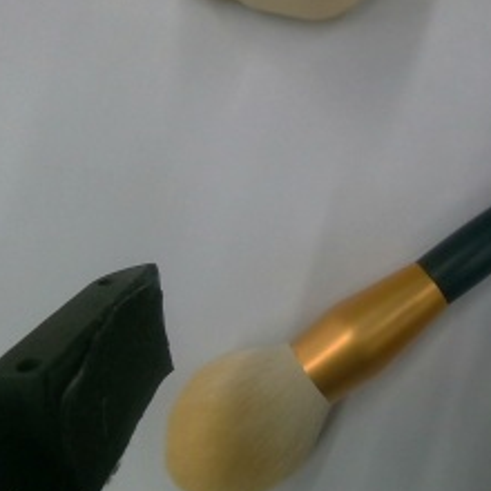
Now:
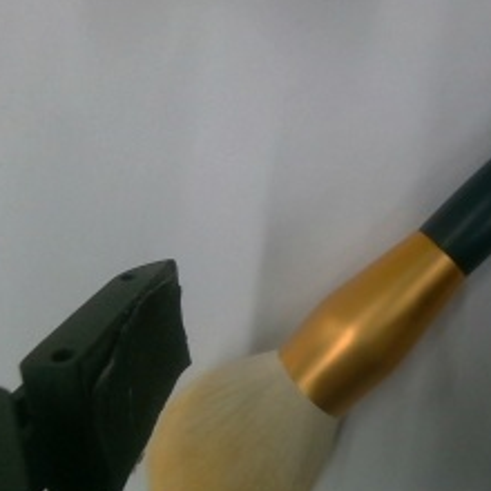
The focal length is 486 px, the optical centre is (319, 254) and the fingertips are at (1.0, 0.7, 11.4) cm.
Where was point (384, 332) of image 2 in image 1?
[377, 336]
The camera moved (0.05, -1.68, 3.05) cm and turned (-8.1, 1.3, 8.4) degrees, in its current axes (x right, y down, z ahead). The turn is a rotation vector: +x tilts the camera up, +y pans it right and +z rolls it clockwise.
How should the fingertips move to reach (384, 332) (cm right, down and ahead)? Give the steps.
In image 1: (377, 336)
Lens distortion: small
With the camera's turn undone = (377, 336) rotated by (8.1, -1.3, -8.4) degrees = (371, 258)
Disparity in y = 258 − 332 = -74 px
Pixels from centre = 258 − 254 = 4 px
Depth = (focal length × move down − pixels from centre × move ahead) / disparity = (486 × (-1.68) − 4 × 3.05) / (-74) = (-816.48 − 12.2) / (-74) = -828.68 / (-74) = 11.2 cm
Right of the camera = (x − centre x) × depth / focal length = (384 − 319) × 11.2 / 486 = 1.5 cm
Down from the camera = (y − centre y) × depth / focal length = (332 − 254) × 11.2 / 486 = 1.8 cm
Offset = (right, down, depth) − fingertips = (1.5, 1.8, 11.2) − (1.0, 0.7, 11.4) = (0.5, 1.1, -0.2) cm
Would the fingertips close on that exact spot? yes
